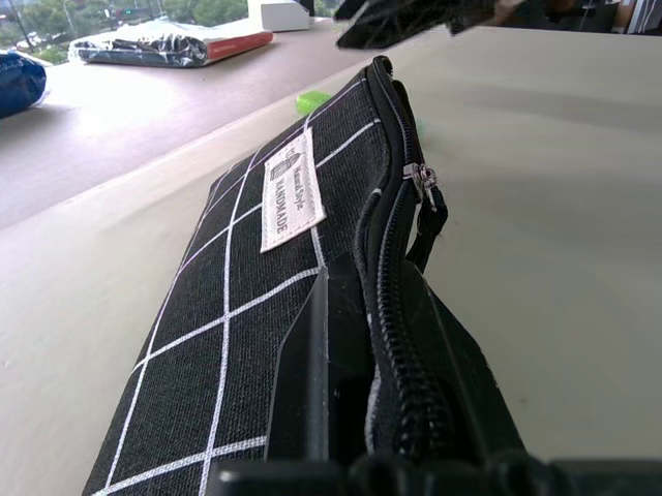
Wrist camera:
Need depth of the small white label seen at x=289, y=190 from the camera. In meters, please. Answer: about 0.149 meters
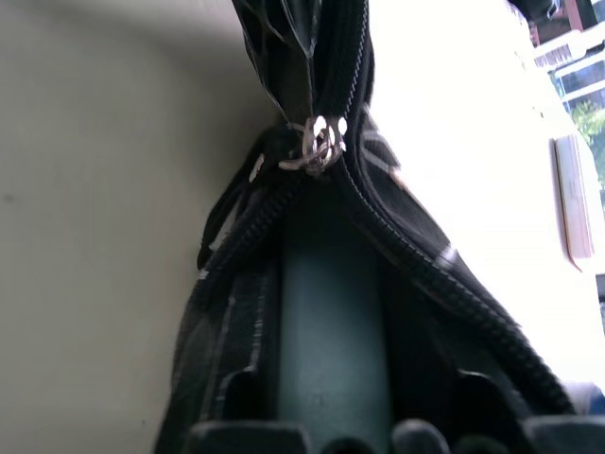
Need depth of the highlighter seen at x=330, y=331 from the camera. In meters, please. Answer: about 0.065 meters
